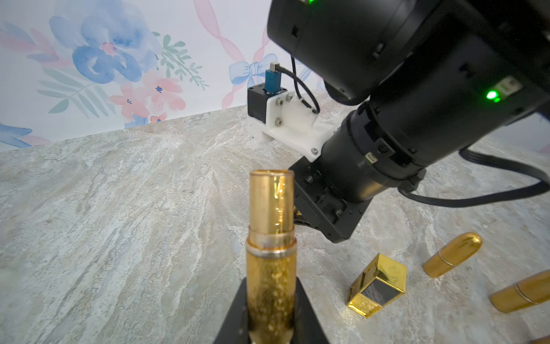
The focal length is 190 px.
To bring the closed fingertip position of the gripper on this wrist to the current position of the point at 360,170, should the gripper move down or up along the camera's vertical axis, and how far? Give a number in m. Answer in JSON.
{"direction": "up", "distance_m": 0.053}

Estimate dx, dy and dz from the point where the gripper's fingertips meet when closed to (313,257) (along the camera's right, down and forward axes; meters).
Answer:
(0.053, 0.048, 0.148)

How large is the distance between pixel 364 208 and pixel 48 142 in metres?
0.588

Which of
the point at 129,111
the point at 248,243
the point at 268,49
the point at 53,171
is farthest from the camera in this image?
the point at 268,49

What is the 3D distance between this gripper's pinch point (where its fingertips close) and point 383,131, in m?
0.100

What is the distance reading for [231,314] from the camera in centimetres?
6.5

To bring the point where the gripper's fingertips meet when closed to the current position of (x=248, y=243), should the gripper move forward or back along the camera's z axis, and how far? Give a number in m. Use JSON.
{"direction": "back", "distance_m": 0.027}

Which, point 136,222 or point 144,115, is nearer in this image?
point 136,222

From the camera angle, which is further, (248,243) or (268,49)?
(268,49)

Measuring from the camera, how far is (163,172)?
1.112 ft

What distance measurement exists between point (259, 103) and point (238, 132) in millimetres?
267

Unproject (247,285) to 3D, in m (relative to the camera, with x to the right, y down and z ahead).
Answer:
(-0.009, 0.038, 0.070)

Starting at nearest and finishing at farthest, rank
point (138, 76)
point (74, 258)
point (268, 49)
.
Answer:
point (74, 258), point (138, 76), point (268, 49)

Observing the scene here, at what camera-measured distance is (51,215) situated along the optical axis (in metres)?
0.270

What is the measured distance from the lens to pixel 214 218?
0.909ft

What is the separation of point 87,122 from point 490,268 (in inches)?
28.60

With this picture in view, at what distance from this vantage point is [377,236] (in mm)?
269

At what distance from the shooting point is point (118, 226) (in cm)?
26.2

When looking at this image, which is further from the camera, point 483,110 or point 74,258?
point 74,258

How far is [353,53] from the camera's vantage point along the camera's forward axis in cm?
8.5

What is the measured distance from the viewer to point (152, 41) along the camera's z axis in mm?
390

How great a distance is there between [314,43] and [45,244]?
36.5 cm

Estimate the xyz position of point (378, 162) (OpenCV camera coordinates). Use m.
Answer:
(0.066, -0.006, 0.119)

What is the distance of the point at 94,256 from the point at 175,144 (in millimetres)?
221

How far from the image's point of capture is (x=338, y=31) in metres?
0.082

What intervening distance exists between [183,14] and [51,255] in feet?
1.420

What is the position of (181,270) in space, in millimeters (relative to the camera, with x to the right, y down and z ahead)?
(-105, 105, 226)
